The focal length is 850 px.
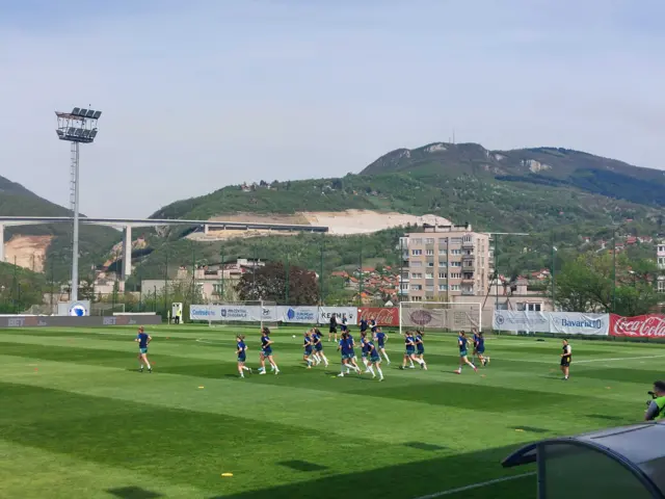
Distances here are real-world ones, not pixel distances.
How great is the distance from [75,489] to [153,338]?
47.1 m

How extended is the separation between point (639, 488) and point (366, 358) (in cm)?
2683

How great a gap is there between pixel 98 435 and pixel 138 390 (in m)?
8.81

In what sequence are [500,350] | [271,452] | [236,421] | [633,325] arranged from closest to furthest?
[271,452]
[236,421]
[500,350]
[633,325]

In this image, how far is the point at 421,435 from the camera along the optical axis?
19688 mm

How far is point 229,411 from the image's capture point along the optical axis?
23469 millimetres

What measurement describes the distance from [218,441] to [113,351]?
29.3 meters

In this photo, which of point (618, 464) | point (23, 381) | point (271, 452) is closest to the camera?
point (618, 464)

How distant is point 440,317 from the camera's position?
72.2 meters

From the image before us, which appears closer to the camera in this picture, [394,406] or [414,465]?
[414,465]

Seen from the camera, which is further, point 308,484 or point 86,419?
point 86,419

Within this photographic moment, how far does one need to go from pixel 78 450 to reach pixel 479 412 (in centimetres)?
1101

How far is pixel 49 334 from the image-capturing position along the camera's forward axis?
66.8 m

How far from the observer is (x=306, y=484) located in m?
14.6

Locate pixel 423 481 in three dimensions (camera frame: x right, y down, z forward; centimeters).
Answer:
(160, 409, 1495)

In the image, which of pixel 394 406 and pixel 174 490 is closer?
pixel 174 490

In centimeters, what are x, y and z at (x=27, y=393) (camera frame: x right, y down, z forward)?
(-985, 465, 2738)

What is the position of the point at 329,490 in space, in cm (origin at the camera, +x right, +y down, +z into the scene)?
(-4, 405, 1426)

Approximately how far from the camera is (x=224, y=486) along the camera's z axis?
14578 millimetres

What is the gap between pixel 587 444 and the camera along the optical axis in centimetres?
641

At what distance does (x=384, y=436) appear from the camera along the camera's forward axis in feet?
64.2

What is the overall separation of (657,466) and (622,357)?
4262cm

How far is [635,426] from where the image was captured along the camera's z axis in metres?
6.77
